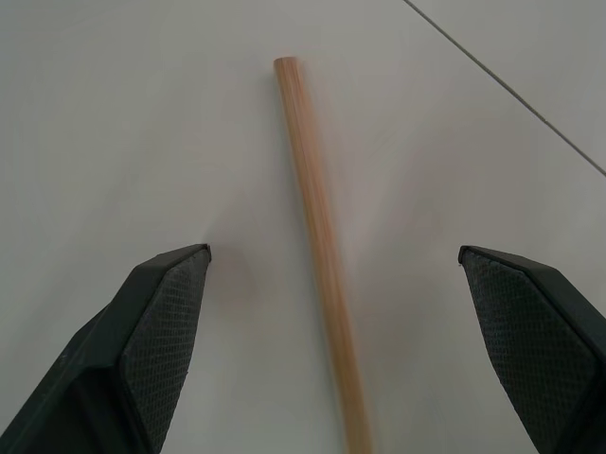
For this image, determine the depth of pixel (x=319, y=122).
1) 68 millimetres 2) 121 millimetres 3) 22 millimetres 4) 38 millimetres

2) 121 millimetres

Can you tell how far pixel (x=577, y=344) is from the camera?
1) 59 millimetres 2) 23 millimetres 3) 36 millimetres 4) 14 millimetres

1) 59 millimetres

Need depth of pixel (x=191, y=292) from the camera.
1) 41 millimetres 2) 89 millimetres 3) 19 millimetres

2) 89 millimetres

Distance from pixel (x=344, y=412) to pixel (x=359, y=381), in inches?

0.4 inches.

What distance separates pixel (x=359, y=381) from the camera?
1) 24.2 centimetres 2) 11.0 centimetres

2) 11.0 centimetres

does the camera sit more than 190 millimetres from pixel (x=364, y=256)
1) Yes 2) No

2) No

